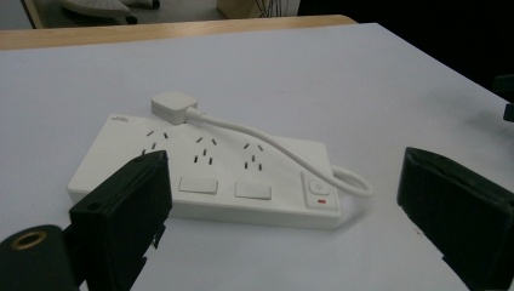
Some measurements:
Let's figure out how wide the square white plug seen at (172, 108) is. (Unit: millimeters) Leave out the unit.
36
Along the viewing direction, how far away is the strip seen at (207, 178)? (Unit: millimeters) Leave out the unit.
214
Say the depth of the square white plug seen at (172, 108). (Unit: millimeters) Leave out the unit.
243
